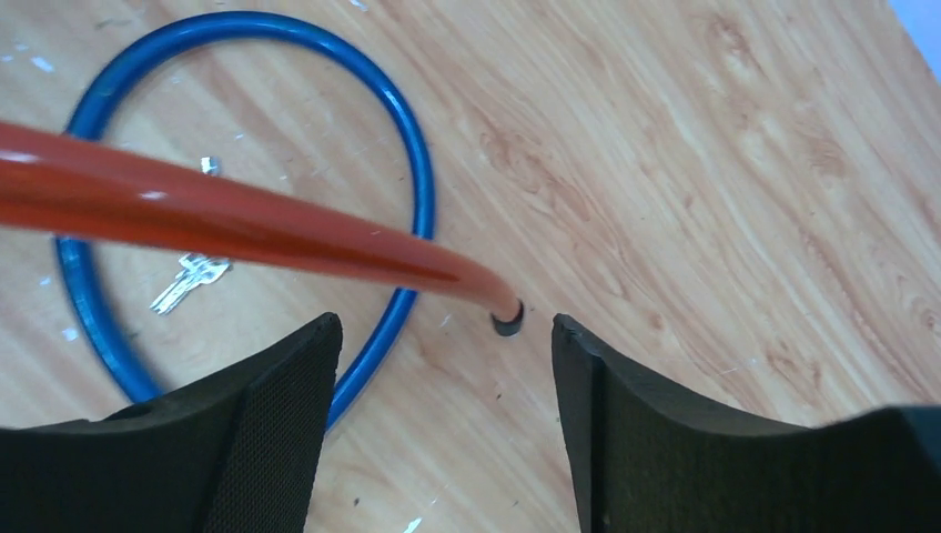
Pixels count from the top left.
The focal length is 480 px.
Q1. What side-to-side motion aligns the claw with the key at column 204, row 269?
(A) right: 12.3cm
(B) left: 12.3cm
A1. (B) left: 12.3cm

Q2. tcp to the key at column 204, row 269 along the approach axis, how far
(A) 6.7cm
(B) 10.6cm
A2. (A) 6.7cm

